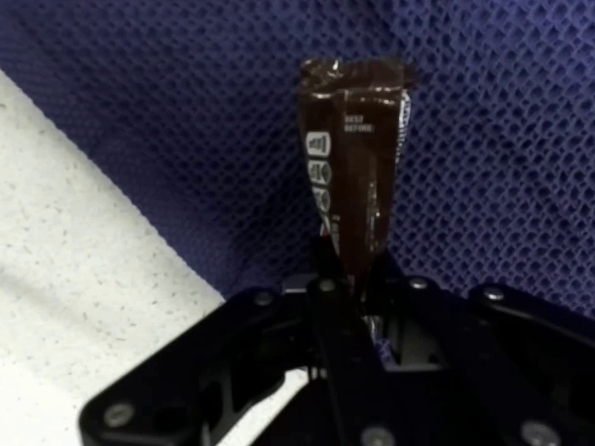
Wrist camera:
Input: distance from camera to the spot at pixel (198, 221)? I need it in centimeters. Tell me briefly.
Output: Approximately 17.2 cm.
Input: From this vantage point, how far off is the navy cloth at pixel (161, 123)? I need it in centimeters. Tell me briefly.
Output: About 16.0 cm from the camera.
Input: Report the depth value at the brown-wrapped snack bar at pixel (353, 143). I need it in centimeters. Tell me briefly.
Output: About 12.9 cm from the camera.
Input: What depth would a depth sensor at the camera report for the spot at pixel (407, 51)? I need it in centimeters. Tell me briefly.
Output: About 14.5 cm.
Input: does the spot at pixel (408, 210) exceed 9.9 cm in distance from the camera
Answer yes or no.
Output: Yes.
